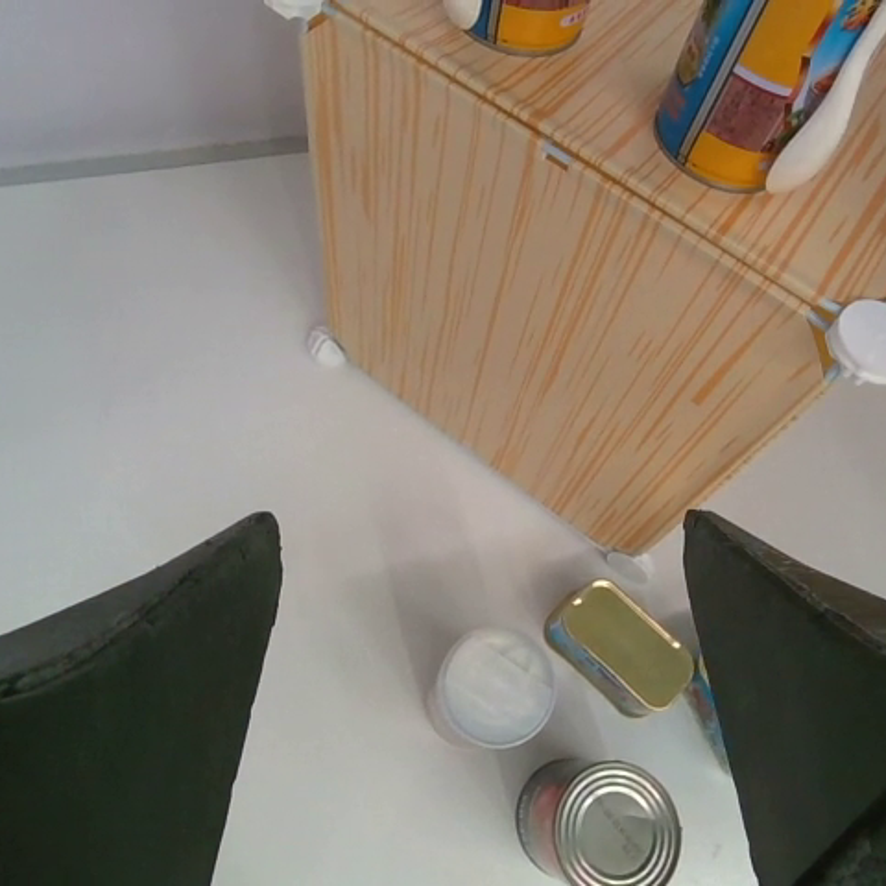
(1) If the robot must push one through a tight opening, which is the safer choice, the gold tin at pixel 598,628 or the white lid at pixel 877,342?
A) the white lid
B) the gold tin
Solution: A)
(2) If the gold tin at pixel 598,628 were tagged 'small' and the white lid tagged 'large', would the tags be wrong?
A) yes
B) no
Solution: A)
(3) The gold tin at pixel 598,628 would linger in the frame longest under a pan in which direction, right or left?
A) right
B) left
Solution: A)
